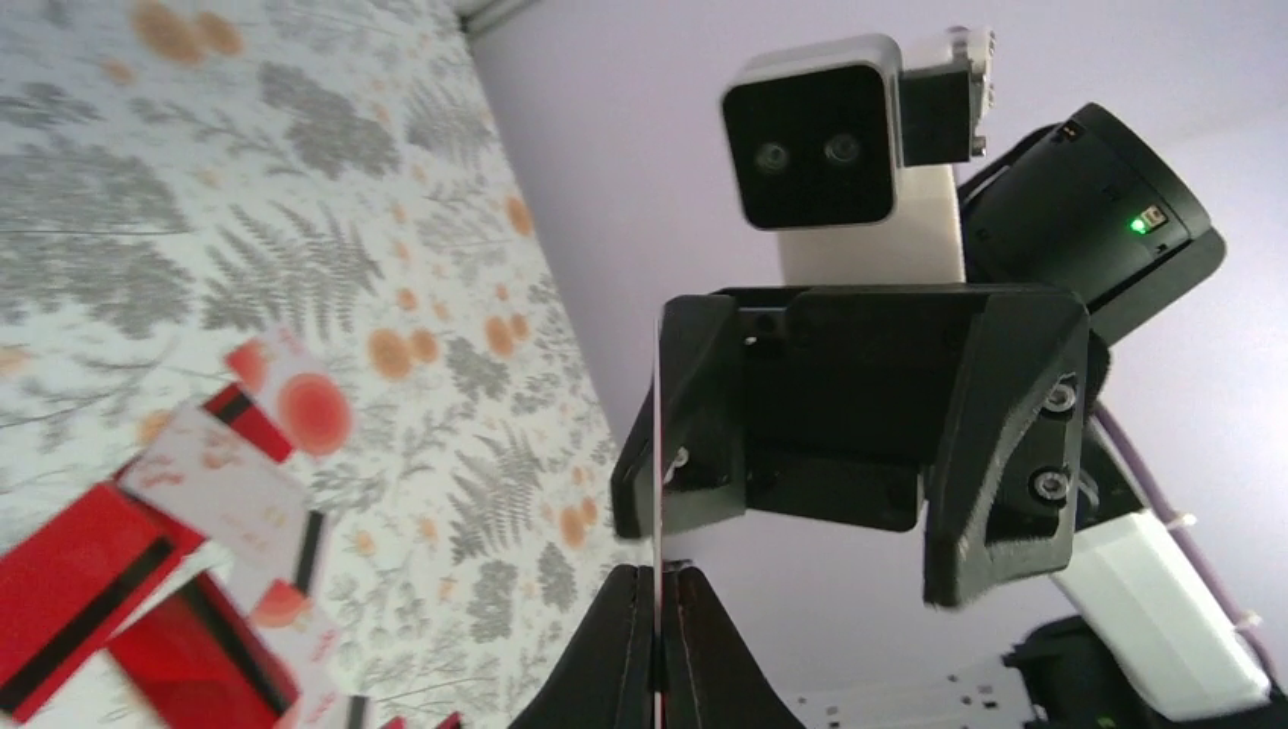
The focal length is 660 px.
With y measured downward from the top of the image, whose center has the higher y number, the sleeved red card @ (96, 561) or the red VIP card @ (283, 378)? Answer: The sleeved red card.
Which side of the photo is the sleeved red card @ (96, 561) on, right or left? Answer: Left.
